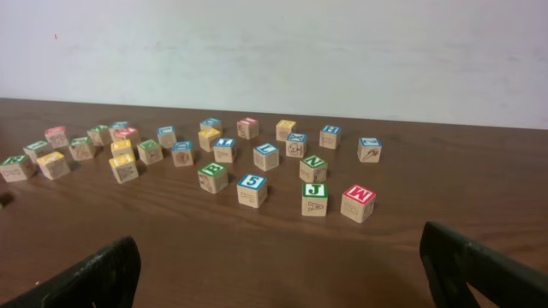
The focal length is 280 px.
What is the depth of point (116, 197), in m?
0.392
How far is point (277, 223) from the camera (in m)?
0.339
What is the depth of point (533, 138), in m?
0.499
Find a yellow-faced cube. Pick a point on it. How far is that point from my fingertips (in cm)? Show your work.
Where the fingertips would meet: at (270, 254), depth ≈ 9.5 cm
Yellow-faced cube: at (52, 162), depth ≈ 42.7 cm
Ahead = object depth − fingertip depth = 42.7 − 9.5 = 33.2 cm
Right of the fingertips ≈ -33.9 cm
Down from the fingertips ≈ -1.9 cm
Total distance = √(ahead² + right² + down²) = √(33.2² + (-33.9)² + (-1.9)²) = 47.5 cm
